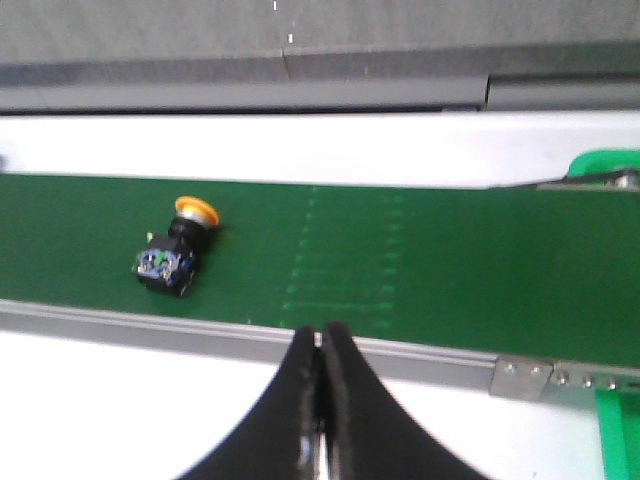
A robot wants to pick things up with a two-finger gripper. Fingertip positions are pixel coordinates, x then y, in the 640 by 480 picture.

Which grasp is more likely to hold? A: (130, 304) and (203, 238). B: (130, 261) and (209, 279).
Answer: B

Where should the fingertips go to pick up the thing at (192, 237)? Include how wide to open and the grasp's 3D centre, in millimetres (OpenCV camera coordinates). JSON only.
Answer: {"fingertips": [[140, 245], [218, 257]], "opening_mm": 74, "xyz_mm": [-115, 19, 410]}

